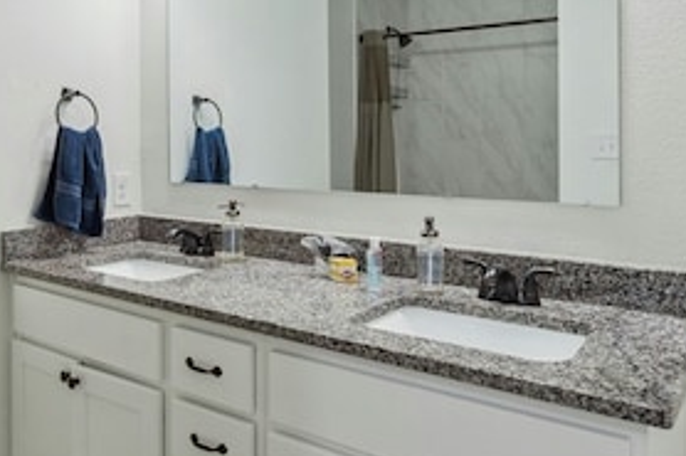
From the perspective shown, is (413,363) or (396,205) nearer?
(413,363)

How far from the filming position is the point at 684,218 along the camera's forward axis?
4.84 feet

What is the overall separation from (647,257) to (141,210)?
1.61 meters

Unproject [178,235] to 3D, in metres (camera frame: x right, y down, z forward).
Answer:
(-0.53, 0.02, 2.14)

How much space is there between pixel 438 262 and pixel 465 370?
1.93ft

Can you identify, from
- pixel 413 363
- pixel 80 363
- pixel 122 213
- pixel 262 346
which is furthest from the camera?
pixel 122 213

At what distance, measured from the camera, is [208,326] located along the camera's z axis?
4.93 feet

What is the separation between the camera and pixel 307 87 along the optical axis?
1.99 metres

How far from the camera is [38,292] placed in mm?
1891

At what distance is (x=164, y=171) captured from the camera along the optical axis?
2.31 meters

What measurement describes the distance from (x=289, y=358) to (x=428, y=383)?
0.30 metres

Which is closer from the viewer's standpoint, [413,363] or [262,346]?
[413,363]

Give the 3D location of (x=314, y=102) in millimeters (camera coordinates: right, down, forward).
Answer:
(-90, -376, 1974)

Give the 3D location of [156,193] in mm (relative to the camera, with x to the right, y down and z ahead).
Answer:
(-659, -126, 2332)

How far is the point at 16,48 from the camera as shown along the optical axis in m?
1.93

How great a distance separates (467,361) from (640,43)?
0.81 meters

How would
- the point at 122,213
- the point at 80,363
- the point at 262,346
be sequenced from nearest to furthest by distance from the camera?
the point at 262,346
the point at 80,363
the point at 122,213

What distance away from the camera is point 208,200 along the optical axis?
2.22m

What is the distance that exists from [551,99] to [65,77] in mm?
1469

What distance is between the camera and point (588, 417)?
109 centimetres

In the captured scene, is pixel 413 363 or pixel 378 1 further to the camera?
pixel 378 1

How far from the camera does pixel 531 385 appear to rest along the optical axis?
110 centimetres

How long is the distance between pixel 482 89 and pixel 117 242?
1.33m
